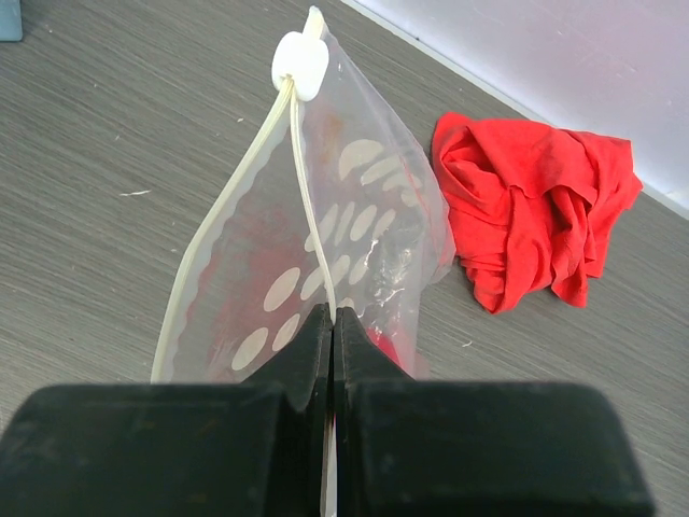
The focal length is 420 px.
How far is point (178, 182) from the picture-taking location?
381 millimetres

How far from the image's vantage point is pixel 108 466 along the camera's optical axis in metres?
0.031

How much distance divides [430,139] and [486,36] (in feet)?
0.500

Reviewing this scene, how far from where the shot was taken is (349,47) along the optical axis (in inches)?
18.93

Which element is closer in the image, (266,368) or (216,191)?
(266,368)

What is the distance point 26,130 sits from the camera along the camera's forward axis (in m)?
0.355

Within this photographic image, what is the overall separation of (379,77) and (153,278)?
0.329 m

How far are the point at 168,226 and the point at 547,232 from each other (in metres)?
0.360

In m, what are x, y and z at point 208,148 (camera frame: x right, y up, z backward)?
(-0.123, 0.109, -0.398)

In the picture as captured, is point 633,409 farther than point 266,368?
Yes

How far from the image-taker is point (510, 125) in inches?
17.00

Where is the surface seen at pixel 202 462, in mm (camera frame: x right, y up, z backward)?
(-10, -15, -31)

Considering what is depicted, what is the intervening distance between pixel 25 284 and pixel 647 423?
0.622 meters

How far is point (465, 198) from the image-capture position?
42.0 cm

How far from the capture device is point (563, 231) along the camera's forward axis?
0.408m

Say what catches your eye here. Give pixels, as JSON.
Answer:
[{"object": "bag", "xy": [323, 226]}]

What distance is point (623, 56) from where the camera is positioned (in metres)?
0.459

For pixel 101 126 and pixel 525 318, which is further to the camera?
pixel 525 318
